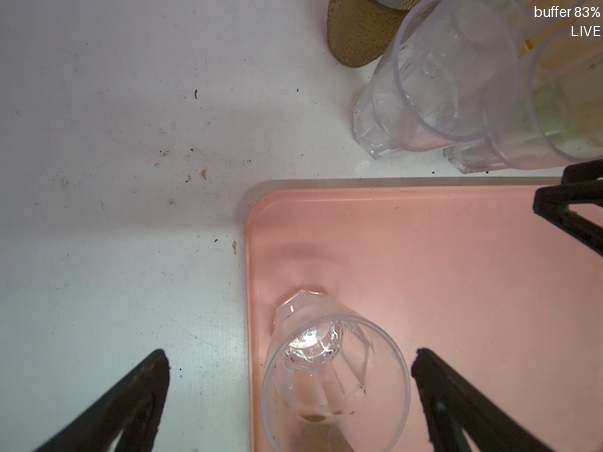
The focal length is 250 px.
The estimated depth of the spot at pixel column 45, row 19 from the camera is 193 mm.
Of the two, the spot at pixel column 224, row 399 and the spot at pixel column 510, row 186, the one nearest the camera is the spot at pixel column 224, row 399.
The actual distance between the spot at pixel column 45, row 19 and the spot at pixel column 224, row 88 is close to 146 mm.
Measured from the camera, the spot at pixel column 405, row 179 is 246 mm away.
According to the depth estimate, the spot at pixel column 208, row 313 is 216 mm from the camera.
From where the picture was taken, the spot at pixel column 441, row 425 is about 81 mm away.
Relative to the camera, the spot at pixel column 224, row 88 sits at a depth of 216 mm.
